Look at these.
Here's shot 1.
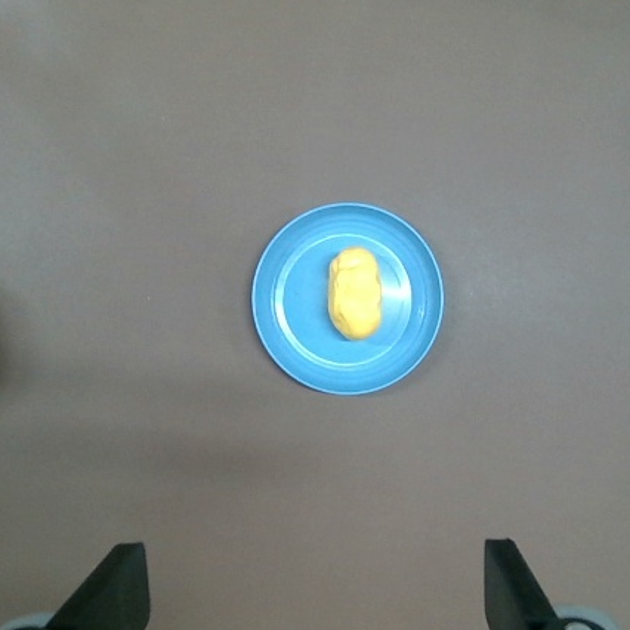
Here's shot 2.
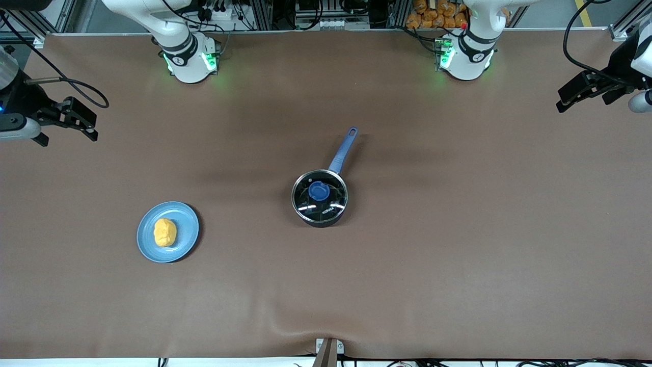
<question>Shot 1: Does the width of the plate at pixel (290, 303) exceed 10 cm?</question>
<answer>yes</answer>
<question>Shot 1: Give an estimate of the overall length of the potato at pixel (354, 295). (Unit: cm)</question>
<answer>Somewhere around 9.1 cm.</answer>
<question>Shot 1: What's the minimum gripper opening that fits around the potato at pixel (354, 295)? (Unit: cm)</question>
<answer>I'd estimate 5.3 cm.</answer>
